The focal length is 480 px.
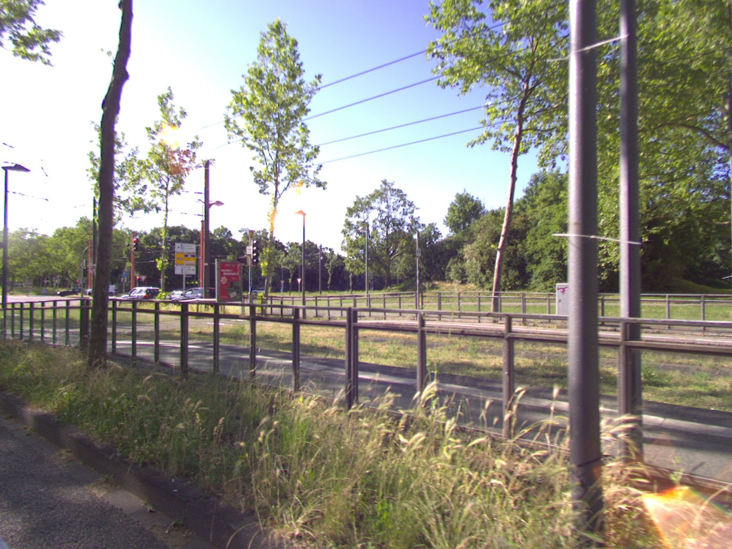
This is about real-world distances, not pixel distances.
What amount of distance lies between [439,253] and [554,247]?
1331 centimetres

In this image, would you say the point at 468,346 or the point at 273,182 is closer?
the point at 468,346

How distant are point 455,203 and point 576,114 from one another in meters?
62.0

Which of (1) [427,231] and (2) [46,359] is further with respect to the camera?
(1) [427,231]

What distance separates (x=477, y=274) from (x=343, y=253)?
1503cm

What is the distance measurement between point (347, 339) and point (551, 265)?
25974 millimetres

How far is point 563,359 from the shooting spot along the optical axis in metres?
9.68

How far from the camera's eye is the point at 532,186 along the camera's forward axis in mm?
50176

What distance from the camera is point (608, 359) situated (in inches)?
383

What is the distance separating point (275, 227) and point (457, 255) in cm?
2646

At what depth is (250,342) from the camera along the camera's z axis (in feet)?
41.0

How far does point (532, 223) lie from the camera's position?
137 feet

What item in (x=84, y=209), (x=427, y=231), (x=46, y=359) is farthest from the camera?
(x=427, y=231)

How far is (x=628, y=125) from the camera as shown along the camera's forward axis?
2.99 meters

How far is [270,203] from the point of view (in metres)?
23.4

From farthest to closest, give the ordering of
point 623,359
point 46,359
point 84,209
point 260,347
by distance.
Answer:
1. point 84,209
2. point 260,347
3. point 623,359
4. point 46,359

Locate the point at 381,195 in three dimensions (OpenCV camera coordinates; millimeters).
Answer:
(1530, -8117, 50933)

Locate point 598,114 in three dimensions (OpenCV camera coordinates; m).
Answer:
(1.04, -0.70, 2.20)

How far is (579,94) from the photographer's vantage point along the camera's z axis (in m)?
2.16

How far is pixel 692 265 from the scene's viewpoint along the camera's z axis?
37880 mm

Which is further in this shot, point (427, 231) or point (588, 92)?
point (427, 231)

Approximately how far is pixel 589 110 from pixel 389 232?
46.2m

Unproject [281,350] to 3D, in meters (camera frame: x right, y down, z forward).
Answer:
(-1.87, 1.64, 10.48)
